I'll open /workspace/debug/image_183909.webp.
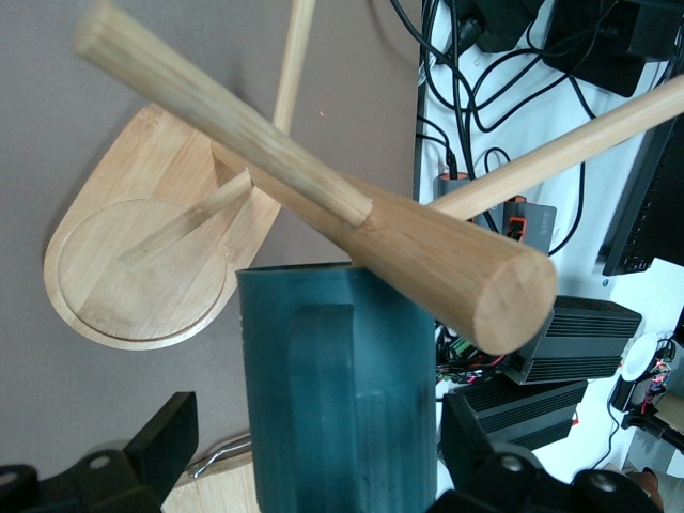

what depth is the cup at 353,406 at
12.7 centimetres.

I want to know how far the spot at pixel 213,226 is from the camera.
33.3 centimetres.

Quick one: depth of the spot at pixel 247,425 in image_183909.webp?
43.6 centimetres.

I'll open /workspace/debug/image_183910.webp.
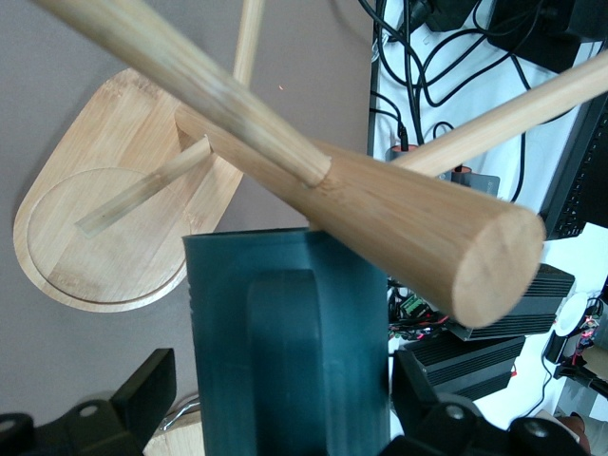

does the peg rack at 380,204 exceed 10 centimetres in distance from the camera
Nope.

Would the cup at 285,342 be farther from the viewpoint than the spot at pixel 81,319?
Nope.

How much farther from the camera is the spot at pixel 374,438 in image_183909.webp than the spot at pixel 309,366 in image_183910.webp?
3.0 centimetres.

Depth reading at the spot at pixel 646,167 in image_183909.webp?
60.3 centimetres.

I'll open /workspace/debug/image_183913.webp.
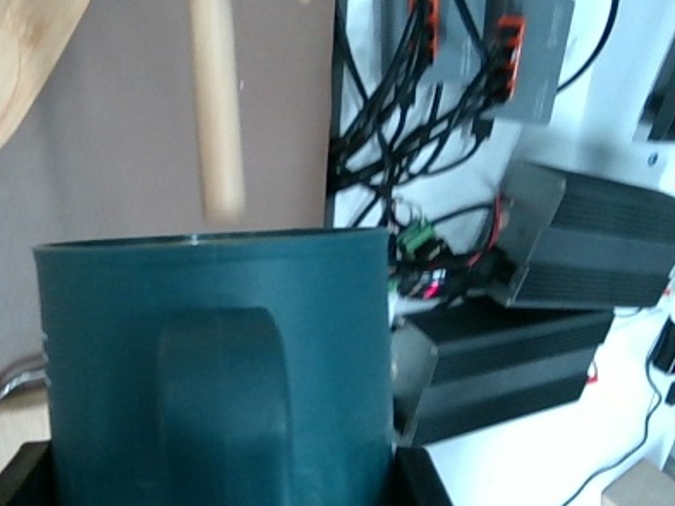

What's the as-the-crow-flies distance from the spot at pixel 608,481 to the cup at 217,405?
110.8 centimetres.

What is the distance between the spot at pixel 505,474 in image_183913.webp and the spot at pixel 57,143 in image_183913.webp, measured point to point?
71.9 centimetres.

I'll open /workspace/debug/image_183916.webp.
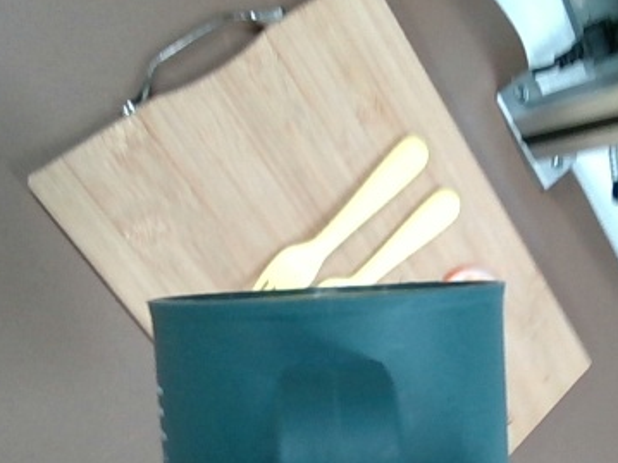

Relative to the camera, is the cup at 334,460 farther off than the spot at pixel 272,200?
Nope.

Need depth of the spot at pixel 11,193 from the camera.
36.1 centimetres.

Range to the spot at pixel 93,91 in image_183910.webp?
26.6 centimetres.

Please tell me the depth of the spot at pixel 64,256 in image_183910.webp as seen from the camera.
28.8 centimetres.

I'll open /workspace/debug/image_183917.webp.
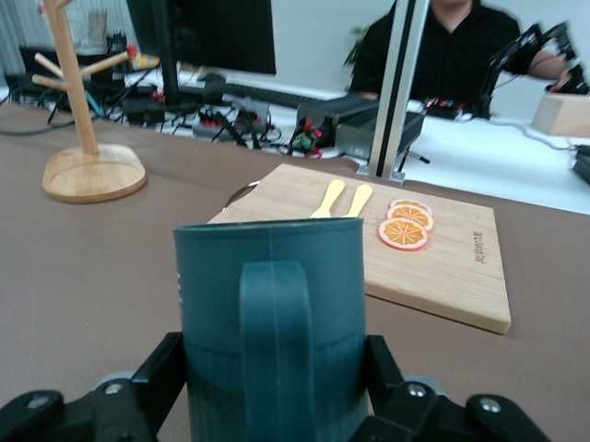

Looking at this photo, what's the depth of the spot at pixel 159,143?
70.1 centimetres.

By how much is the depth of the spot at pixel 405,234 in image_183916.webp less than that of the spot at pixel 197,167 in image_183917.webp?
18.8 centimetres.

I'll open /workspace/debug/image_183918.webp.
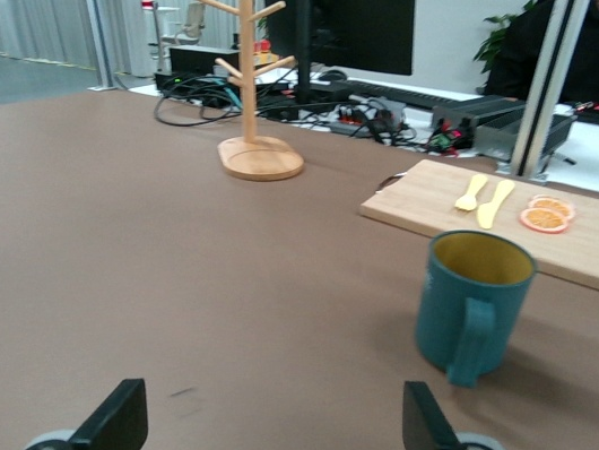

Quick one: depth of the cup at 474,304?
31.1 centimetres.

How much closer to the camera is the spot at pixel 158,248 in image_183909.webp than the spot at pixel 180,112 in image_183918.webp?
89.6 centimetres.

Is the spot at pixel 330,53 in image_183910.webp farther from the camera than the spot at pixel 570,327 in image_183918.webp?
Nope.

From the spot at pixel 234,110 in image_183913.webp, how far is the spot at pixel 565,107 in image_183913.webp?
53.1 centimetres.

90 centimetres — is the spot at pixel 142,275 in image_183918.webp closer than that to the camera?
Yep.

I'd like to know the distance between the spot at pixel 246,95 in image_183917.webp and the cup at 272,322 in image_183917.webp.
111.4 centimetres.

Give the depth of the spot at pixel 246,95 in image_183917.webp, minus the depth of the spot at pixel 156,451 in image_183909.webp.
99.6 centimetres.

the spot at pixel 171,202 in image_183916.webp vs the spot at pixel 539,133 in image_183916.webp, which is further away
The spot at pixel 539,133 in image_183916.webp.

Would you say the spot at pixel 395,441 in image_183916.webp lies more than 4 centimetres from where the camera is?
Yep.

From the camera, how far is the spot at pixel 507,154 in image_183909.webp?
47.6 centimetres.

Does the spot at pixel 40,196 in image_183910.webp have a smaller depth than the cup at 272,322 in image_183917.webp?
Nope.

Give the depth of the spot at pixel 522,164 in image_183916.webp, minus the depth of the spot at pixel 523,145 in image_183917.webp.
-38.2 centimetres.

